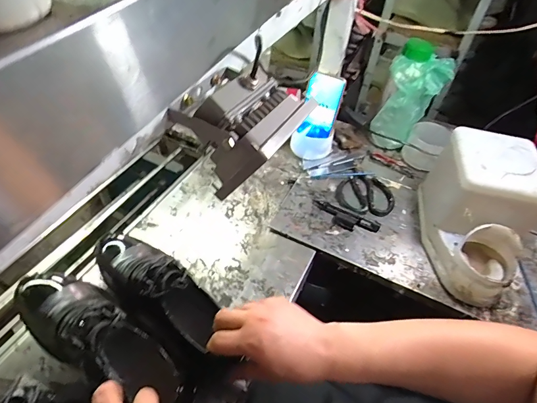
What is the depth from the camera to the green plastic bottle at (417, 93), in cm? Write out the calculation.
Edge pixels: (435, 52), (371, 139)
True span across the view ≈ 22.3 cm
Span in pixels = √((435 - 371)² + (139 - 52)²) = 108 px
Focal length ≈ 370 px
Distance from the camera = focal length · true span / span in pixels = 370 · 22.3 / 108 = 76.4 cm
